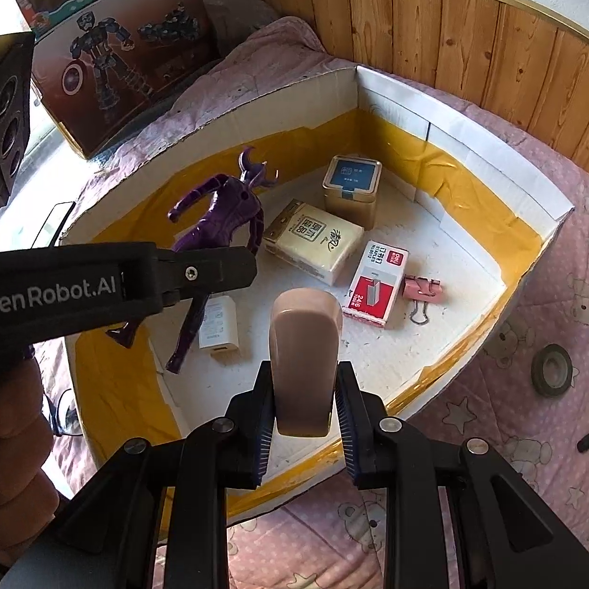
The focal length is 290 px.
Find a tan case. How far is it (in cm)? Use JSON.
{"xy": [303, 352], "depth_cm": 9.4}
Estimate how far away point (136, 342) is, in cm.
22.2
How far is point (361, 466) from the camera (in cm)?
6.6
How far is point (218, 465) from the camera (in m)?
0.064
